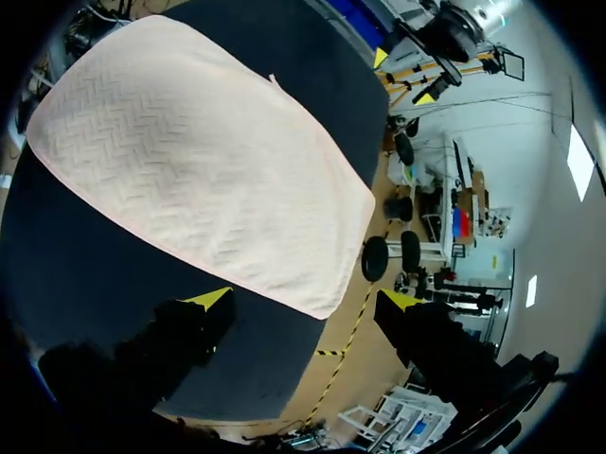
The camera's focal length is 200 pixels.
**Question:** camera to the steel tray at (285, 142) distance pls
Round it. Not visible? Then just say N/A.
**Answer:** N/A

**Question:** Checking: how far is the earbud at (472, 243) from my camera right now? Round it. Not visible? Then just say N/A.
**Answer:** N/A

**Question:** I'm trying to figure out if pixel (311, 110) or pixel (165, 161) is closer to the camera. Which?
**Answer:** Of the two, pixel (311, 110) and pixel (165, 161), the one nearest the camera is pixel (165, 161).

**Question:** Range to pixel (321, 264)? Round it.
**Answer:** The depth of pixel (321, 264) is 37 cm.

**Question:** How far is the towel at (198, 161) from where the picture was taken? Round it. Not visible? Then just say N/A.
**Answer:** The estimated depth of the towel at (198, 161) from the camera is 23 cm.

